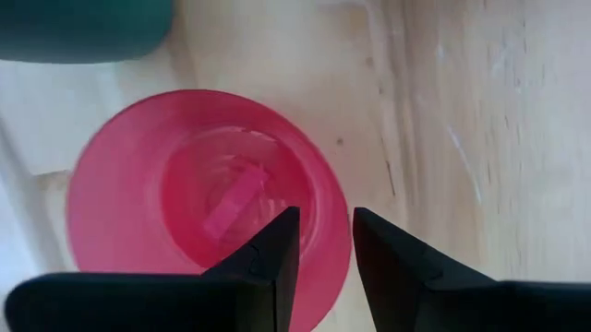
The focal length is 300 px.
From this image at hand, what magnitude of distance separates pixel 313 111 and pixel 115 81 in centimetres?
10.8

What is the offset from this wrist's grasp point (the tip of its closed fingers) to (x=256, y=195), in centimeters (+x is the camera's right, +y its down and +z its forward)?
(-3.3, -0.5, 5.6)

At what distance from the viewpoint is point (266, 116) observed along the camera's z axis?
0.505 feet

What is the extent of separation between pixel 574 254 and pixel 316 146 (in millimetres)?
152

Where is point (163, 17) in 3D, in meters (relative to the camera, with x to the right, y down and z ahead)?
(-0.066, -0.075, 0.146)

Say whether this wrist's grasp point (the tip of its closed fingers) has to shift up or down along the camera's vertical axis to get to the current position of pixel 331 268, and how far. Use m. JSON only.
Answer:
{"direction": "down", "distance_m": 0.038}

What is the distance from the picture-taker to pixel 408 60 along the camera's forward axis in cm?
14.7

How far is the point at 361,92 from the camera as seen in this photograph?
152mm

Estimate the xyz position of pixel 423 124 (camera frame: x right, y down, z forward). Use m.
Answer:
(0.064, -0.023, 0.153)

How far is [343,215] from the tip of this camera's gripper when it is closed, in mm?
58

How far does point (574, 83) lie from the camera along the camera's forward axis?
0.473 ft

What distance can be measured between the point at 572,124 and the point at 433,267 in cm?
14.5

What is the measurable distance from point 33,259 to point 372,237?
0.713 ft

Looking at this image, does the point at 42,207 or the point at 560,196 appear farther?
the point at 42,207

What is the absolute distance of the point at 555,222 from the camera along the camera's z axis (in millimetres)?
158

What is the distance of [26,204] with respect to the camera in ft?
0.59

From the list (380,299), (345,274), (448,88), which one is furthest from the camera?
(345,274)

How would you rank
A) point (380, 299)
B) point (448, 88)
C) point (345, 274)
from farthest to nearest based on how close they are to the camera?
point (345, 274) → point (448, 88) → point (380, 299)

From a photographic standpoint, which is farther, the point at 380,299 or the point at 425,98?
the point at 425,98

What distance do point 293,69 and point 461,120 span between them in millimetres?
89

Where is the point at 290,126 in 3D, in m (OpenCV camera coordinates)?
(-0.004, -0.022, 0.156)

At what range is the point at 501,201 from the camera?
158mm

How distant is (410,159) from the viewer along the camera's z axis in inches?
6.18

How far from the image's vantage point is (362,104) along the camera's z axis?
153 mm

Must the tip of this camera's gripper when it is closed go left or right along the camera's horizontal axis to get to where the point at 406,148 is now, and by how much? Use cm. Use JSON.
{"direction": "right", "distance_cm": 4.7}
